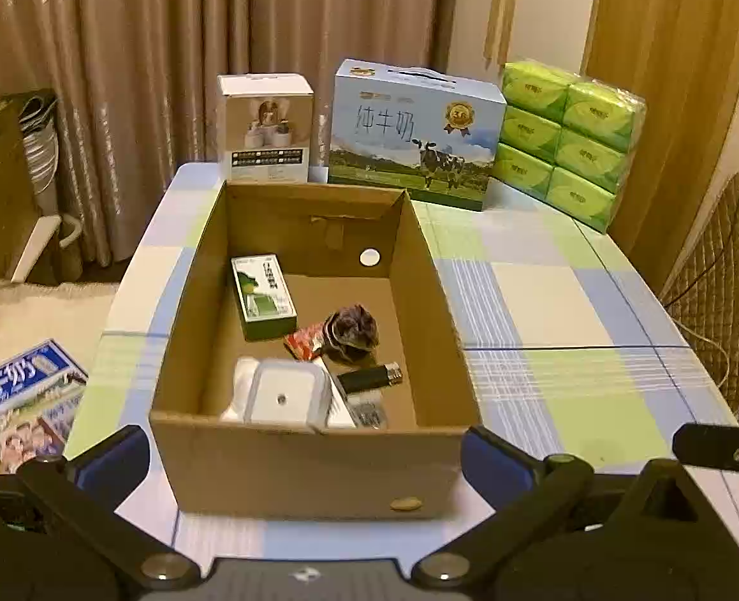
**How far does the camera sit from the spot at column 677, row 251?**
Approx. 1118 mm.

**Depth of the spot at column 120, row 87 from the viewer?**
Approx. 1369 mm.

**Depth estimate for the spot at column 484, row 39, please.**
Approx. 1171 mm.

